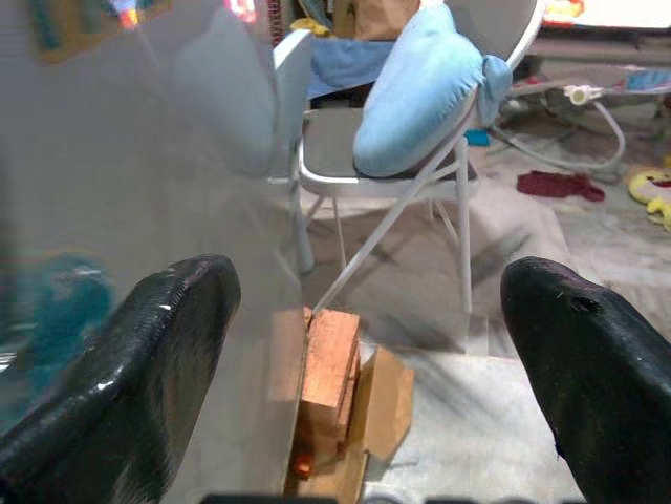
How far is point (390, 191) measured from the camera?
861 mm

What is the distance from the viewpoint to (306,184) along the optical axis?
869 mm

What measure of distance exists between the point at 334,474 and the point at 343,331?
0.871 ft

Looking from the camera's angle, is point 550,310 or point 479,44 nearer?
point 550,310

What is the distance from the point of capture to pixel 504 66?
705mm

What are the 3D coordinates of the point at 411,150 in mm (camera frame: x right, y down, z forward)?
(128, -176, 756)

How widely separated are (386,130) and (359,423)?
1.823ft

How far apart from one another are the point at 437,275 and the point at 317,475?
634 millimetres

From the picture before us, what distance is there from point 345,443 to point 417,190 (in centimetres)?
51.3

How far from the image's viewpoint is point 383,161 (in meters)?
0.786

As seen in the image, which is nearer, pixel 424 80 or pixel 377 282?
pixel 424 80

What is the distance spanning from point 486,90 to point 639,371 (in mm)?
744

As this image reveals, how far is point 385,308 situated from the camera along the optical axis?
1.125 metres

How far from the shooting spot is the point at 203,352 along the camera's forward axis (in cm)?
8.2

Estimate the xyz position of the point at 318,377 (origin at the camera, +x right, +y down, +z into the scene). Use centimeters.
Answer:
(-3.8, 22.7, 76.3)

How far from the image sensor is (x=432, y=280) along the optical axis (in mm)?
1204

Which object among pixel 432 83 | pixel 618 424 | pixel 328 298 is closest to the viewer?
pixel 618 424

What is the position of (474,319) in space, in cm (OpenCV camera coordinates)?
(34.7, 17.9, 109.8)

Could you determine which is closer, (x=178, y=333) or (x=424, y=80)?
(x=178, y=333)

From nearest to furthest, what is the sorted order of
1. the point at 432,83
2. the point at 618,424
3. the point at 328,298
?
the point at 618,424 → the point at 432,83 → the point at 328,298

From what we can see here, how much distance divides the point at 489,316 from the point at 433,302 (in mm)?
145

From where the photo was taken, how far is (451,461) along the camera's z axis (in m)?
0.832

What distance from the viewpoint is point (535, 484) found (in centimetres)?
80.1
